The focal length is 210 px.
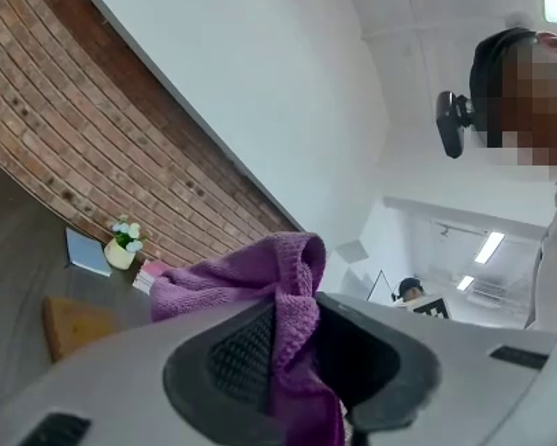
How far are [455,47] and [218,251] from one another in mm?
2329

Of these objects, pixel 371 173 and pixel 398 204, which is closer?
pixel 398 204

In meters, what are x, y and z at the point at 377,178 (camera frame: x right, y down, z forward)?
(0.946, -0.413, 1.818)

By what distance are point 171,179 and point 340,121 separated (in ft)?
3.92

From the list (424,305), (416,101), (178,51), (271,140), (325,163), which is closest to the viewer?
(424,305)

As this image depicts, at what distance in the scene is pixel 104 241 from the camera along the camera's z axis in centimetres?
74.6

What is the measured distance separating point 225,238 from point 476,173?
77.97 inches

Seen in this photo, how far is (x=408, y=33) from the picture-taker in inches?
42.33

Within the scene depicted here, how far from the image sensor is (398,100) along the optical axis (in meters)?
1.69

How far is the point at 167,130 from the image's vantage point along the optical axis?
79.1 centimetres

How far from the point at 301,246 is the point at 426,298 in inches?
8.63

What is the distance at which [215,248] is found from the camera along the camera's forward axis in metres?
1.14

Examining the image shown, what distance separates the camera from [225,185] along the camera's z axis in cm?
106.7

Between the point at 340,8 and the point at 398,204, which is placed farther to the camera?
the point at 398,204

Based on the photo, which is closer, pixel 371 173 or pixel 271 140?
pixel 271 140

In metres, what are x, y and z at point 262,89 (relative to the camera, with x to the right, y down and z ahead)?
(-0.089, -0.648, 0.879)

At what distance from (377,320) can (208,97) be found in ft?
3.02

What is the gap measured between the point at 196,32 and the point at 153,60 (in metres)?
0.22

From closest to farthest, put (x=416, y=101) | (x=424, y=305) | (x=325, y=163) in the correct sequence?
(x=424, y=305) → (x=325, y=163) → (x=416, y=101)

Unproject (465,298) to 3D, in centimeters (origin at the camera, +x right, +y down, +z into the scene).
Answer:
(459.2, 207.5, 395.4)

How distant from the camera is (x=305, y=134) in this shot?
1.17 m

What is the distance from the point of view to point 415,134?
1762 millimetres

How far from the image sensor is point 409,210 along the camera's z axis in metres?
1.64
